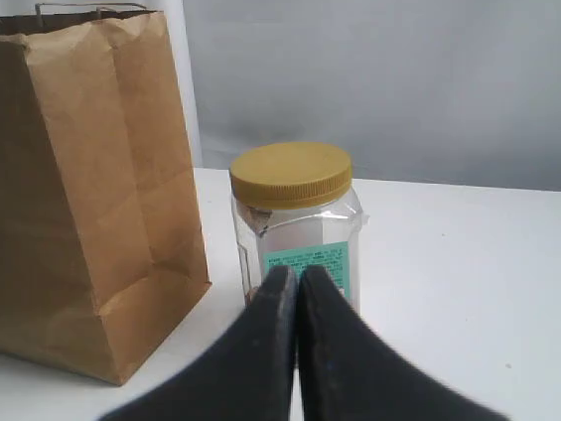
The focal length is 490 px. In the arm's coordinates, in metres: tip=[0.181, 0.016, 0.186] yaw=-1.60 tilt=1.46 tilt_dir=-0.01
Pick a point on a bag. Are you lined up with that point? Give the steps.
Bag: pixel (77, 180)
Where the gripper would land, going straight down: below the picture
Offset right in the picture ≈ -0.147 m
Offset up in the picture ≈ 0.209 m
Picture right, in the arm's axes = (cos(yaw), sin(yaw)) = (cos(-1.60), sin(-1.60)) = (-0.029, -1.000)
Picture up, in the arm's axes = (-sin(yaw), cos(yaw)) = (1.000, -0.029)
Move = offset right × picture right + offset up × picture up = -0.147 × (-0.029, -1.000) + 0.209 × (1.000, -0.029) = (0.213, 0.141) m
Goal = tip + move = (0.181, 0.016) + (0.213, 0.141) = (0.394, 0.157) m
Length of the move = √(0.213² + 0.141²) = 0.255 m
Lined up (within 0.02 m)? 0.255 ≥ 0.02, so no
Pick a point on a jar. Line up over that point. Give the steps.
Jar: pixel (293, 214)
Where the gripper would land, going straight down: below the picture
Offset right in the picture ≈ -0.004 m
Offset up in the picture ≈ 0.206 m
Picture right, in the arm's axes = (cos(yaw), sin(yaw)) = (cos(-1.60), sin(-1.60)) = (-0.029, -1.000)
Picture up, in the arm's axes = (-sin(yaw), cos(yaw)) = (1.000, -0.029)
Move = offset right × picture right + offset up × picture up = -0.004 × (-0.029, -1.000) + 0.206 × (1.000, -0.029) = (0.206, -0.002) m
Goal = tip + move = (0.181, 0.016) + (0.206, -0.002) = (0.387, 0.014) m
Length of the move = √(0.206² + (-0.002)²) = 0.206 m
Already lined up (within 0.02 m)? 0.206 ≥ 0.02, so no
